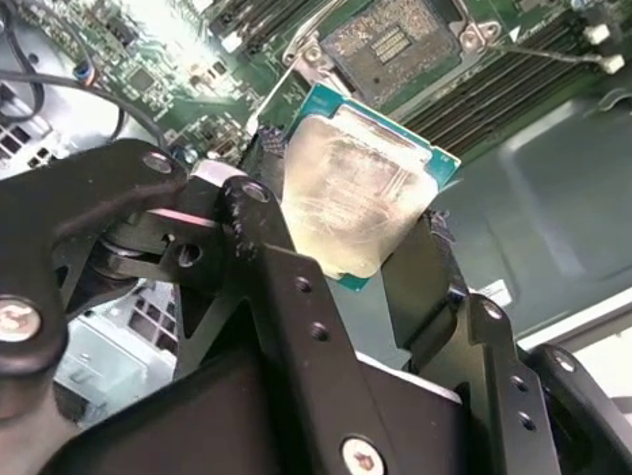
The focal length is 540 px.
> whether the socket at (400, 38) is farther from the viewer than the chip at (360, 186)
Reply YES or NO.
YES
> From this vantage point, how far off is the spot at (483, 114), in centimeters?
31.2 centimeters
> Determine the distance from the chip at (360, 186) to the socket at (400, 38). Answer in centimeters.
17.4 centimeters
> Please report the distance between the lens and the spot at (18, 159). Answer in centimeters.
31.3 centimeters
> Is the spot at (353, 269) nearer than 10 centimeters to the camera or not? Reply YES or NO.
NO
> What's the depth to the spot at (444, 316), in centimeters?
12.4 centimeters
